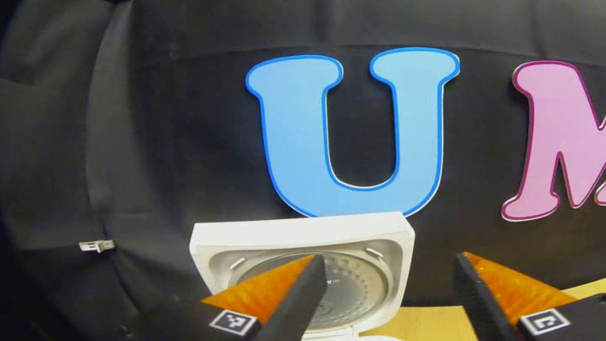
Which one's further back, the spot at <434, 140> or the spot at <203, 291>? the spot at <203, 291>
What's the camera's distance to the spot at <339, 179>? Answer in m. 0.420 m
Tell me how far into the scene the spot at <479, 144> sits, measured from the camera. Answer in m. 0.331 m
